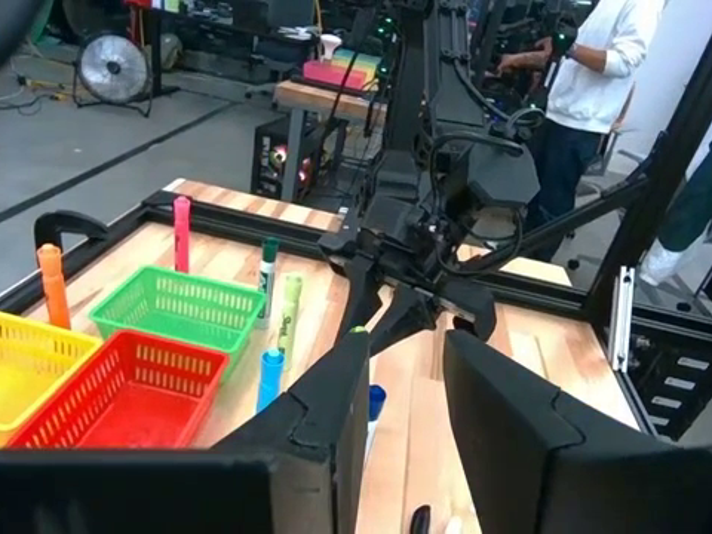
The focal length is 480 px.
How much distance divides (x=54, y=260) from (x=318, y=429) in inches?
18.86

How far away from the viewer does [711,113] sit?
57.5 cm

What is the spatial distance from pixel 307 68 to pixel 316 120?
0.710 feet

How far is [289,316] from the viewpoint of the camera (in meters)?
0.50

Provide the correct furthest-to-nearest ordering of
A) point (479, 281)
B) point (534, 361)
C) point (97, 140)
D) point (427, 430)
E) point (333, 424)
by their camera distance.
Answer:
1. point (97, 140)
2. point (479, 281)
3. point (534, 361)
4. point (427, 430)
5. point (333, 424)

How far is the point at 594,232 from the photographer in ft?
10.33

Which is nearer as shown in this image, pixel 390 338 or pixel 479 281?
pixel 390 338

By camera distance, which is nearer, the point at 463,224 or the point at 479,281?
the point at 463,224

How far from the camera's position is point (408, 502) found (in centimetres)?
42.1

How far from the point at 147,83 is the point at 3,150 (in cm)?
140.9

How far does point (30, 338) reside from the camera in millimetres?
457

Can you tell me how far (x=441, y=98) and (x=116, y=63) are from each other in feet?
13.18

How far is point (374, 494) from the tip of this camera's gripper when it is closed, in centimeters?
36.3

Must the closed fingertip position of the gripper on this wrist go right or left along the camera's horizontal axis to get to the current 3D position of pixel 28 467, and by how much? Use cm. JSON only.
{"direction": "left", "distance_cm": 3.7}

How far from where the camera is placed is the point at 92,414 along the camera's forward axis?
1.408 feet

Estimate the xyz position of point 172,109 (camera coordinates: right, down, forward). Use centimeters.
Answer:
(-158.4, -136.7, 418.6)

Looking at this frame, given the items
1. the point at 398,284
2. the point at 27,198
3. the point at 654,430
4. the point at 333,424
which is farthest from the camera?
the point at 27,198

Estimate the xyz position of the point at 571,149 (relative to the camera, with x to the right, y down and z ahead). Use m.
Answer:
(0.935, -0.511, 2.056)

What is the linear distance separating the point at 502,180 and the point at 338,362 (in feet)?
1.12

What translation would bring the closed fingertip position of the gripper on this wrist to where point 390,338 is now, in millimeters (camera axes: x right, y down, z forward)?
(19, 44, 318)

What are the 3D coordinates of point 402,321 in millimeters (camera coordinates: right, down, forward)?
(41, 48, 421)

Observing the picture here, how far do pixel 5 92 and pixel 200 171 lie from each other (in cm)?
189.5

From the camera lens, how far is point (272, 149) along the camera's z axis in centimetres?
252.1

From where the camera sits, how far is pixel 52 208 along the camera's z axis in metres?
2.42

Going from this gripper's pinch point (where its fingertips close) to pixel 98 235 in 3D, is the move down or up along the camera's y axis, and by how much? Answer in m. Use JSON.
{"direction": "up", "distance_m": 0.064}

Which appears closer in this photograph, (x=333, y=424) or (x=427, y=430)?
(x=333, y=424)

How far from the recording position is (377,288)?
17.94 inches
